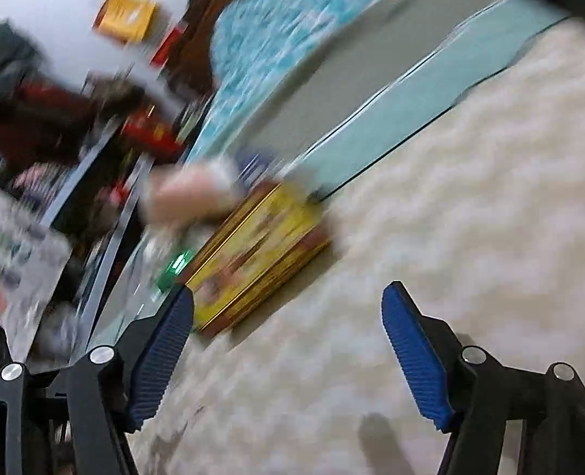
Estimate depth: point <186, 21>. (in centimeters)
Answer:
I'd estimate 187.8 cm.
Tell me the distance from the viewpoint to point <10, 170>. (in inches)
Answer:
I'd estimate 53.1 in.
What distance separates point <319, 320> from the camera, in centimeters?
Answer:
About 19.2 cm from the camera.
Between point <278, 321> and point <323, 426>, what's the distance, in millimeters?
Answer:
roughly 85 mm
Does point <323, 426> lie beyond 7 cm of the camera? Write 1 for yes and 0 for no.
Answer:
1
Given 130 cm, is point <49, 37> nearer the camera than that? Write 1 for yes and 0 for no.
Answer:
0
